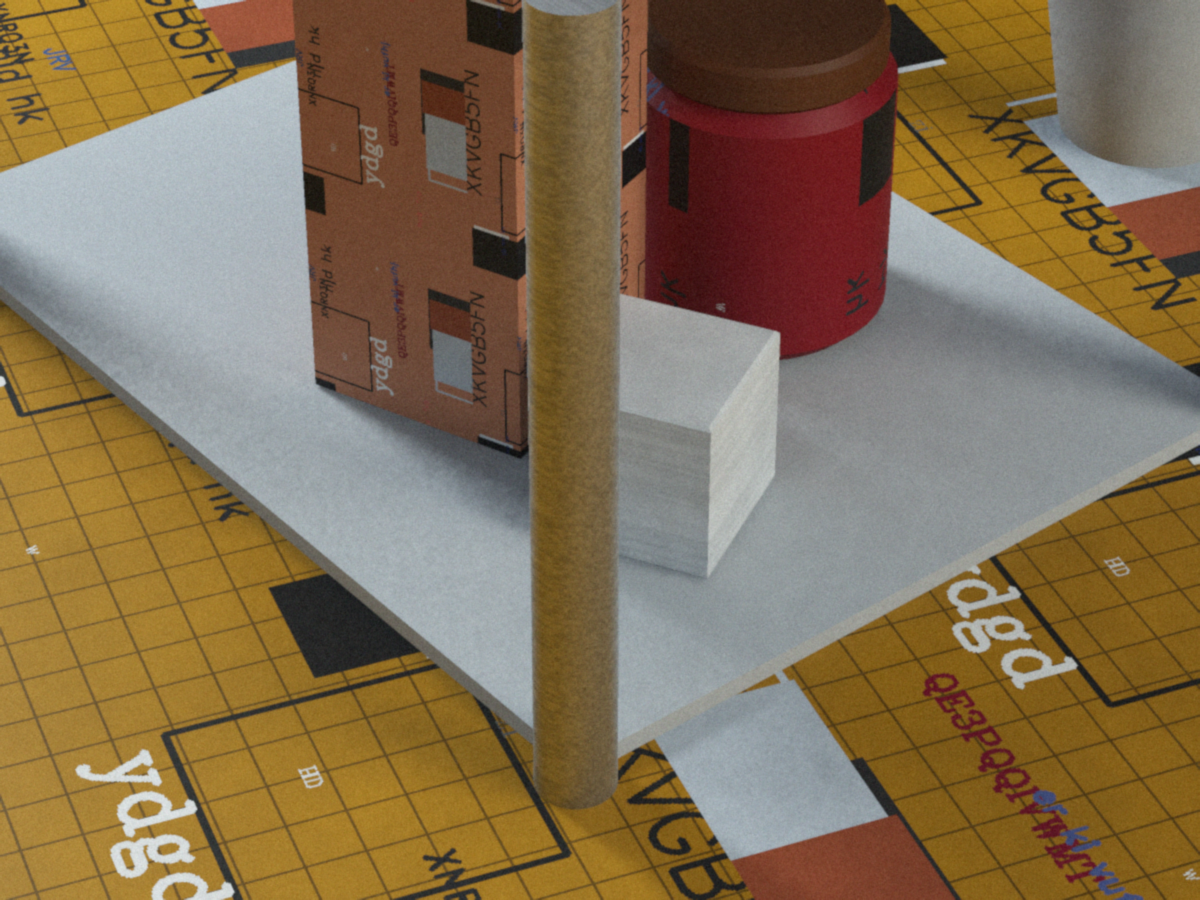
[request] Work out how far the jar seen at (770, 163) is from the block seen at (692, 432). Answer in centimetres.
[reply] 10.3
[request] Compared with the jar seen at (770, 163), is pixel (108, 894) farther from the camera? Write 1 for yes and 0 for no.
[reply] 0
[request] How much is the distance from pixel (841, 450) to pixel (532, 508) (centimetres)?
[reply] 18.5
[request] Guess how far the block seen at (692, 432) is from the lens. Answer in centimetres.
[reply] 89.8
